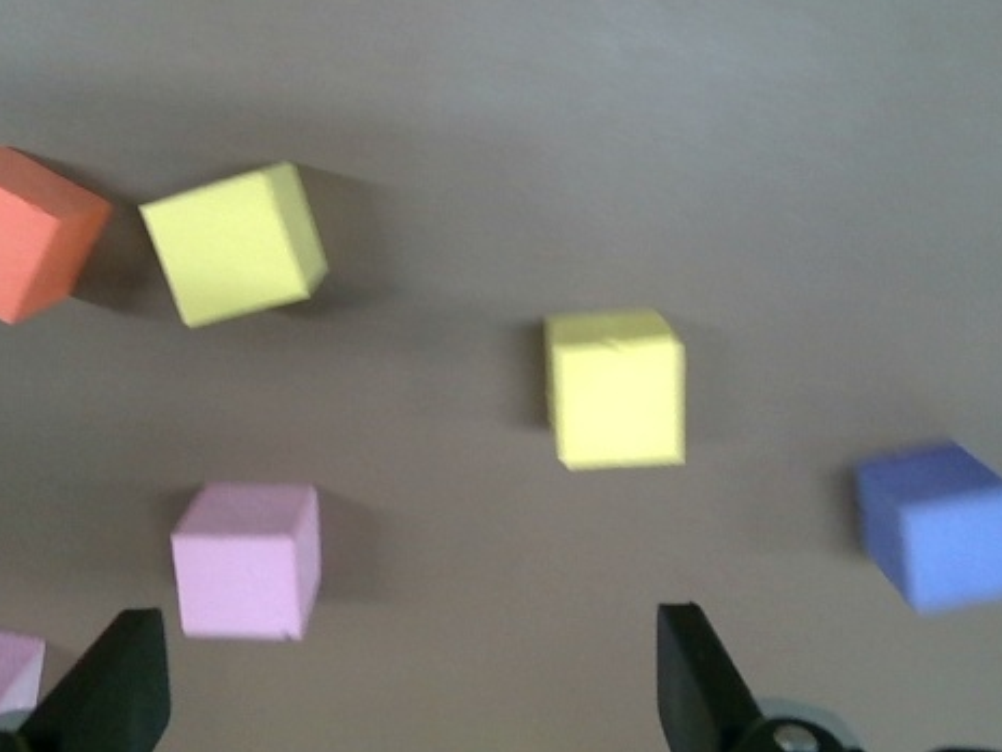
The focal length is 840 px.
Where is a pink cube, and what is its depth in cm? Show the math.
Position in the image: (244, 544)
Opposite edges: (246, 485), (246, 636)
Size in pixels = 636 − 485 = 151 px
True size ≈ 8.0 cm
Depth = focal length × true size ÷ size in pixels = 840 × 8.0 ÷ 151 = 44.5 cm
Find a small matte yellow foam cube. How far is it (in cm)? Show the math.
Position in the image: (235, 242)
Opposite edges: (165, 269), (313, 224)
Size in pixels = √((313 − 165)² + (269 − 224)²) = 155 px
True size ≈ 7.6 cm
Depth = focal length × true size ÷ size in pixels = 840 × 7.6 ÷ 155 = 41.2 cm
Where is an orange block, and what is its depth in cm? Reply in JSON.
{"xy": [1, 231], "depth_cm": 38.7}
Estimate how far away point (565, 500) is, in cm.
48.2
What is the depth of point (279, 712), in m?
0.52
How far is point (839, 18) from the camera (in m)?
0.41
